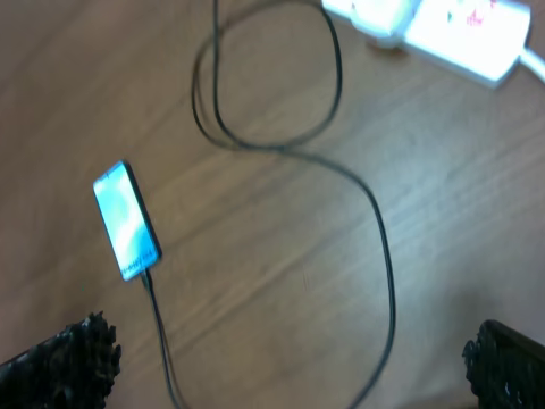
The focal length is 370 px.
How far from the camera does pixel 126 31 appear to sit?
575 mm

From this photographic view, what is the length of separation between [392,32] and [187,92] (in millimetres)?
286

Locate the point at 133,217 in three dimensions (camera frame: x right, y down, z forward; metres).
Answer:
(-0.193, 0.018, 0.528)

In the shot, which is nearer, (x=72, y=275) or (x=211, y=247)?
(x=211, y=247)

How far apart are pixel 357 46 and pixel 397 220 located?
0.643ft

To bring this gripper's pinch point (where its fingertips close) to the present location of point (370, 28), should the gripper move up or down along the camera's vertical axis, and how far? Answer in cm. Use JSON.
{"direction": "up", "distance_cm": 20.1}

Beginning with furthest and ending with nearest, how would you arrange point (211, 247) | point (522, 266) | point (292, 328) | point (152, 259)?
1. point (152, 259)
2. point (211, 247)
3. point (292, 328)
4. point (522, 266)

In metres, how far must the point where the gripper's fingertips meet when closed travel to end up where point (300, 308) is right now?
0.32

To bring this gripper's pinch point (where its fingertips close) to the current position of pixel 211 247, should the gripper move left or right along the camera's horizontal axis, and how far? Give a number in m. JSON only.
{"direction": "left", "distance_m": 0.082}

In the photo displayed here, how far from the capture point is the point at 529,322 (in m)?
0.30

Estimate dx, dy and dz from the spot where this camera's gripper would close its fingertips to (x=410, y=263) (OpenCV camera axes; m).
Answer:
(0.130, 0.023, 0.261)

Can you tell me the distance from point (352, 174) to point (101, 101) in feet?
1.39

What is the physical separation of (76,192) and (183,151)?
220mm

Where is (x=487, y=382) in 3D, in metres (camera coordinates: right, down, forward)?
(0.052, 0.043, 0.085)

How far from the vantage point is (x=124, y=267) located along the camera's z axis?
53.1 cm

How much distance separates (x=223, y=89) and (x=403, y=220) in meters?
0.28

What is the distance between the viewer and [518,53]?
0.983ft

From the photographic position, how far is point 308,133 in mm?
418

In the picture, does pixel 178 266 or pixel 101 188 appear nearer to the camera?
pixel 178 266

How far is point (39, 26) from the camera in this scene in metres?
0.69

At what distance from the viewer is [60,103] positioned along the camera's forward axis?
64.0cm

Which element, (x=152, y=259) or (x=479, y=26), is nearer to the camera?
(x=479, y=26)

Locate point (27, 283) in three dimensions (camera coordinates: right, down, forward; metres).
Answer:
(-0.408, 0.132, 0.643)

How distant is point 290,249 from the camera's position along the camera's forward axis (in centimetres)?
41.9

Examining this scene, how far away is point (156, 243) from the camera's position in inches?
20.17

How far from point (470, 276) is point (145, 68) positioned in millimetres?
504

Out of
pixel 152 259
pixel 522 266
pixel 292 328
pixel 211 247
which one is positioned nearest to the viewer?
pixel 522 266
